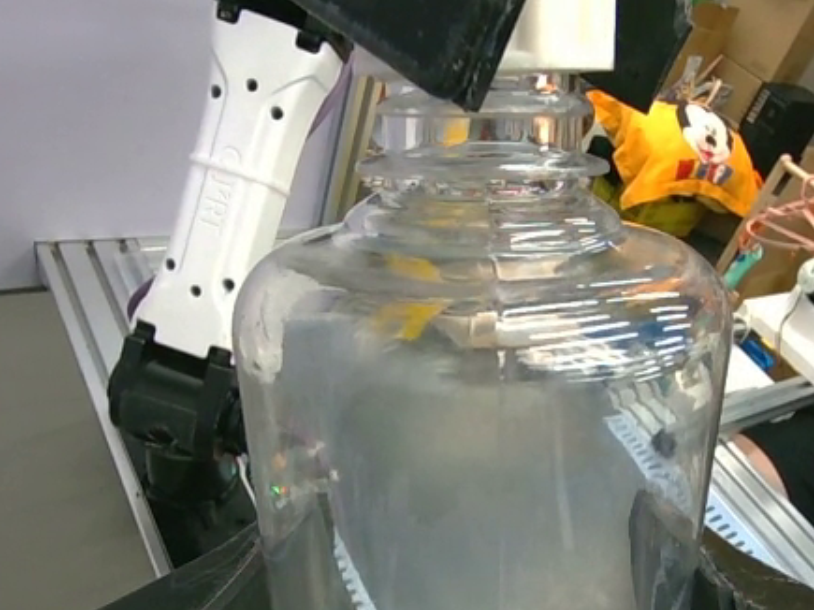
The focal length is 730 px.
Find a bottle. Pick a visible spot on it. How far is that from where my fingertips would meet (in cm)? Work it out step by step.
Where the fingertips would meet: pixel (480, 507), depth ≈ 14.9 cm
Bottle: pixel (479, 363), depth ≈ 7.3 cm
Ahead = object depth - fingertip depth = 7.3 - 14.9 = -7.6 cm
Right of the fingertips ≈ -0.1 cm
Down from the fingertips ≈ -2.4 cm
Total distance = √(ahead² + right² + down²) = √((-7.6)² + (-0.1)² + (-2.4)²) = 8.0 cm
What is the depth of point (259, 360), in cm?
8.6
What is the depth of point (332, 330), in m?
0.078
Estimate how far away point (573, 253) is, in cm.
8.3
